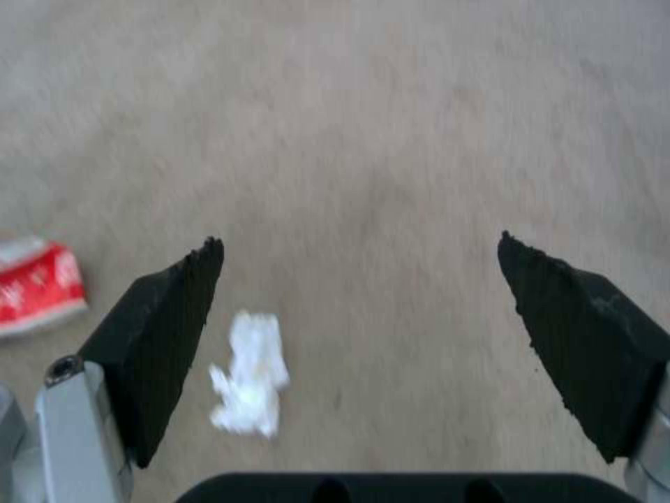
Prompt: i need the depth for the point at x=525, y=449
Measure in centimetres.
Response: approximately 37.3 centimetres

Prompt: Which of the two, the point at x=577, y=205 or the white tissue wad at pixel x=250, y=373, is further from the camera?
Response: the point at x=577, y=205

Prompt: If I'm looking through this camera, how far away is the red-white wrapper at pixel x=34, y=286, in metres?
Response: approximately 0.460 metres

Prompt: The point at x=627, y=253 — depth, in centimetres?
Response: approximately 48.9 centimetres

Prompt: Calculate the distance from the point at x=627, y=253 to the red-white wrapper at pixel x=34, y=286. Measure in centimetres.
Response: approximately 83.1 centimetres

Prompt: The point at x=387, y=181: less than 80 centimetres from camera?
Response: yes

